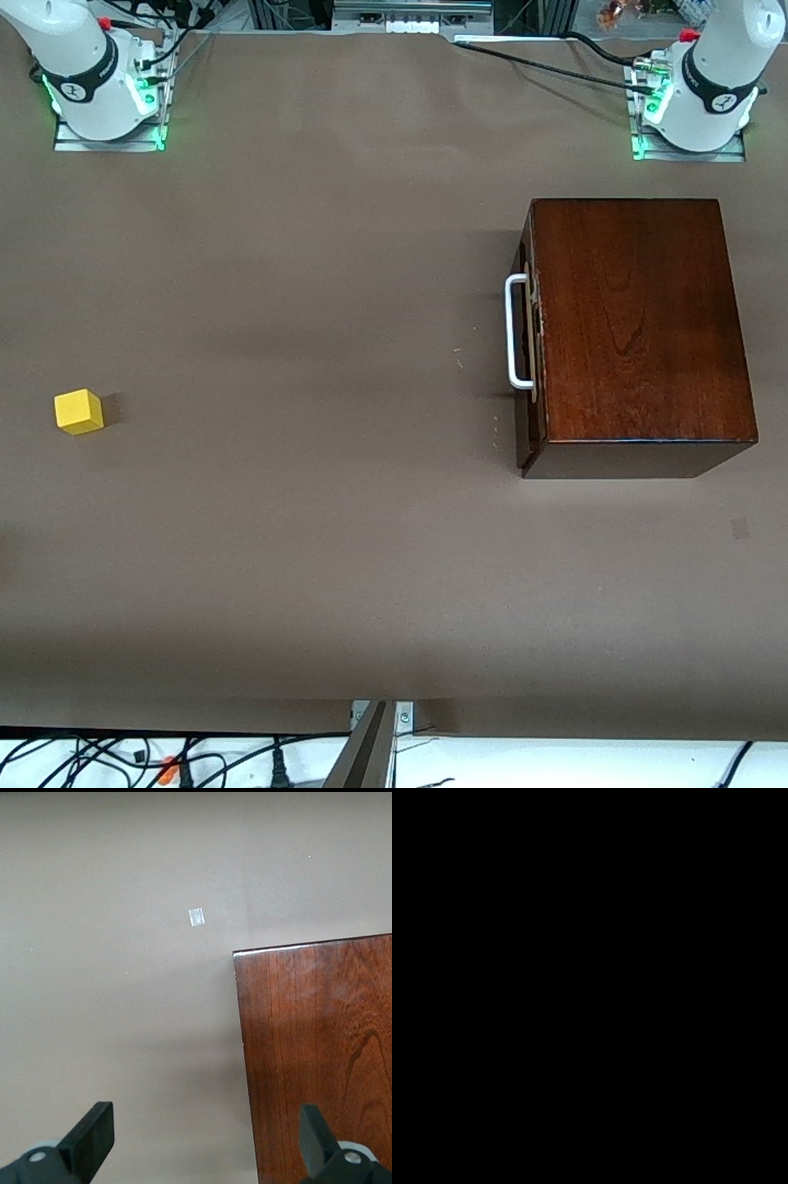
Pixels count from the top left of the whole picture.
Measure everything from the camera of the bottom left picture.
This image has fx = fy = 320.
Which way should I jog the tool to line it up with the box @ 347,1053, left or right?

Pretty sure it's right.

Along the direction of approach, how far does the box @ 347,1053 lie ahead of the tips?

8.5 inches ahead.

